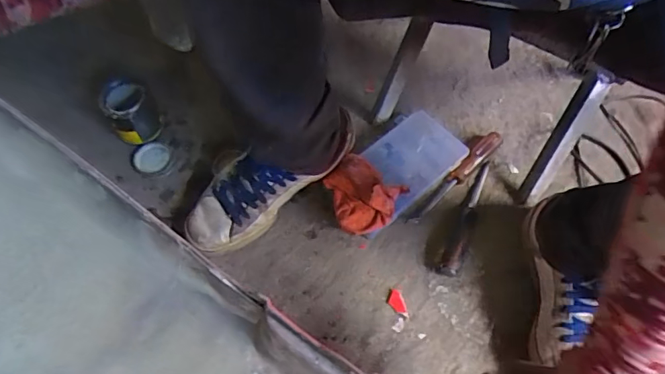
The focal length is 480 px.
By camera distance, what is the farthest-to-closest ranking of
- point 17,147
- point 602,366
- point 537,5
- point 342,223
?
point 342,223 → point 17,147 → point 602,366 → point 537,5

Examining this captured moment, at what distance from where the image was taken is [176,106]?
769 millimetres

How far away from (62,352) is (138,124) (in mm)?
356

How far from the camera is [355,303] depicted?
642 millimetres

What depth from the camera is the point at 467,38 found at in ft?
2.851

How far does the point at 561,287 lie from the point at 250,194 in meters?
0.399

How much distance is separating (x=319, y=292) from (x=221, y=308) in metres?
0.183

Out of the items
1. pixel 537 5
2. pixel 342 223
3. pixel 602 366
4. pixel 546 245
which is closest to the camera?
pixel 537 5

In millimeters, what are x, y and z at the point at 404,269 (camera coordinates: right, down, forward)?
(98, 113, 664)

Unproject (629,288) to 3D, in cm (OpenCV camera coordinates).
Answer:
(20.9, 7.1, 34.0)

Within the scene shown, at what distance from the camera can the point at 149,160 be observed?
0.723 m

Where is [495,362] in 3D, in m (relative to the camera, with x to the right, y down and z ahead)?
(0.205, 0.220, 0.608)

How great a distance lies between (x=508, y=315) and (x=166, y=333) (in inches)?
16.75

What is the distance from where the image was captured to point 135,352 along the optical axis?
0.468 meters

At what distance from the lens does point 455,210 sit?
27.45 inches

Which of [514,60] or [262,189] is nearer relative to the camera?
[262,189]

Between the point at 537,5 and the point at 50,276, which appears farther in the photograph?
the point at 50,276

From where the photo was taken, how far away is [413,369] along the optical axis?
60.3 cm

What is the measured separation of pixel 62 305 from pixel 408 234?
43.1 centimetres

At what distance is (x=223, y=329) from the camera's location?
49.2cm

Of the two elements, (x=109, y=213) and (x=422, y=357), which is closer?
(x=109, y=213)

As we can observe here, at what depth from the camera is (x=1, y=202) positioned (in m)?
0.458

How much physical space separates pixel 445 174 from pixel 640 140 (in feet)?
1.092
